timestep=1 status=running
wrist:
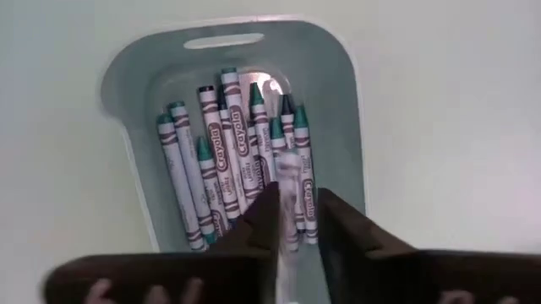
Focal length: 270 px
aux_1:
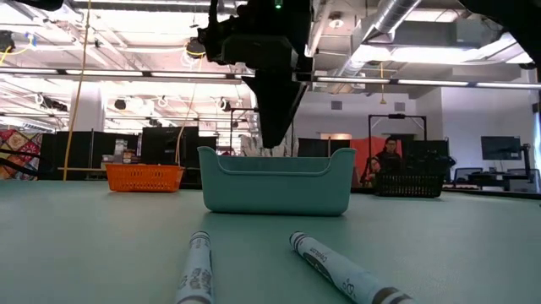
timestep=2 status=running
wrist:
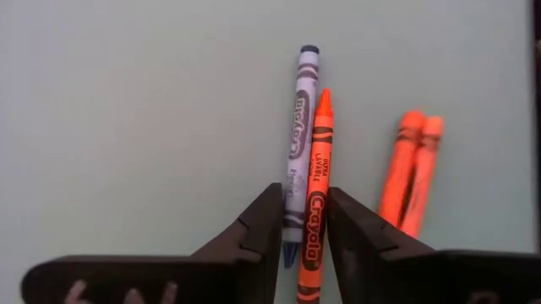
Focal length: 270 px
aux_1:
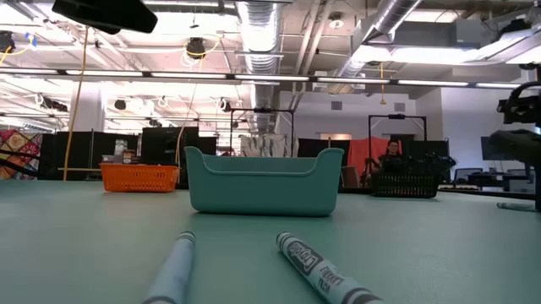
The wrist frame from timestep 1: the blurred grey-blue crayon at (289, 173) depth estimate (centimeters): 17.2
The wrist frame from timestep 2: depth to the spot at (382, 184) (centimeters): 11.4
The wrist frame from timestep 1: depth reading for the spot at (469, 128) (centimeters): 22.7
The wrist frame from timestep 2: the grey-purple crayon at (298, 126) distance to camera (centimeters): 10.5
